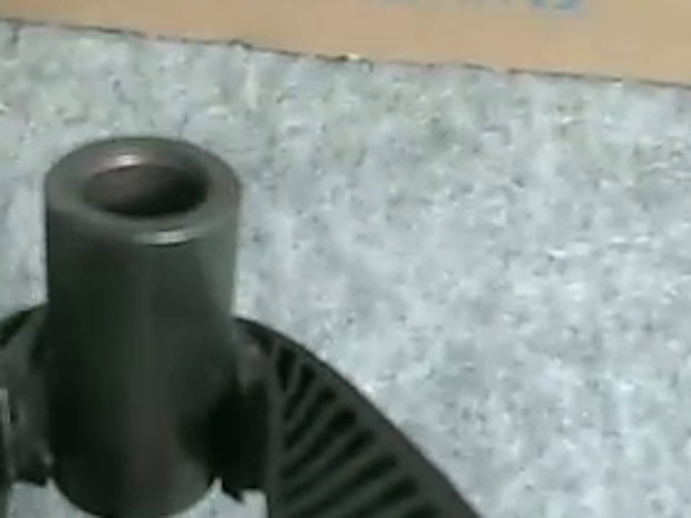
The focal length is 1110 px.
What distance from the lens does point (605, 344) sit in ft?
0.592

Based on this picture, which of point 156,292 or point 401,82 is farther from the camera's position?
point 401,82

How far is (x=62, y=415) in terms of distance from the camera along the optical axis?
0.376 feet

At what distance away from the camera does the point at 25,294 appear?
0.171 metres

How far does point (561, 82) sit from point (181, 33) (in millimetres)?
65

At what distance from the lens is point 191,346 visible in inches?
4.31

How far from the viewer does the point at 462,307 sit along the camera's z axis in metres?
0.180

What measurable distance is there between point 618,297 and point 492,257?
0.020m

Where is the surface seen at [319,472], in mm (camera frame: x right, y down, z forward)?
(-2, 19, 103)

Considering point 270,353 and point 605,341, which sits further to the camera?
point 605,341

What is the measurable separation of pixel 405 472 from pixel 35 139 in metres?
0.102

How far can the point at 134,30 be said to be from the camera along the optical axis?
186 millimetres

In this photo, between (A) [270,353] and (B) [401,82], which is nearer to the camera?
(A) [270,353]

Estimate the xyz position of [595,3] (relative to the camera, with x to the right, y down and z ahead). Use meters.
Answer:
(0.038, -0.039, 0.172)

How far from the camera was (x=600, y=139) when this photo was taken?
19.2cm

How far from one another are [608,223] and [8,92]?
10.1cm

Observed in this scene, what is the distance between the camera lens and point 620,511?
173 mm

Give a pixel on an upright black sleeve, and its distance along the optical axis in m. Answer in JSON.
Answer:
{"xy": [136, 279], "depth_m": 0.102}
